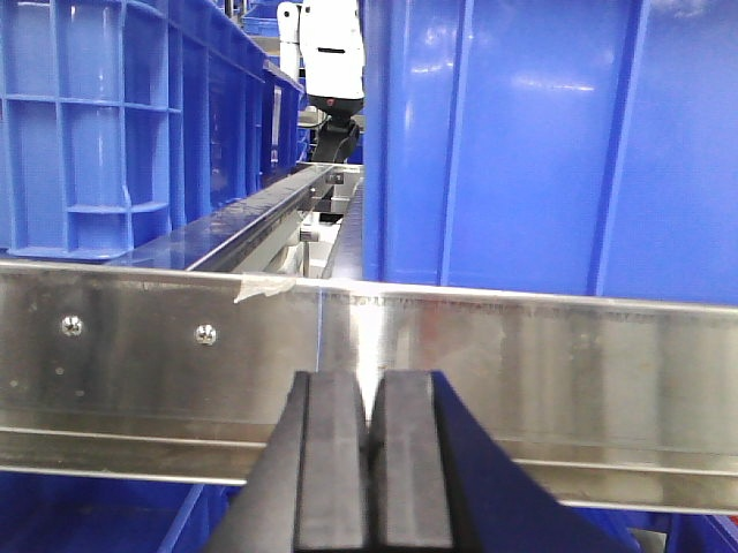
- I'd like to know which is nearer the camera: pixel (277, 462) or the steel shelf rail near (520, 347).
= pixel (277, 462)
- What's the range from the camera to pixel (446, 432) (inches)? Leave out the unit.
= 3.5
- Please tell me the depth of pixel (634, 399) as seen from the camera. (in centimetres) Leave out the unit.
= 24.8
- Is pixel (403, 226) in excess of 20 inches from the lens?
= No.
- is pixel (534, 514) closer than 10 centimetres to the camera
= Yes.
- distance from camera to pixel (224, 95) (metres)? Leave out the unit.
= 0.480
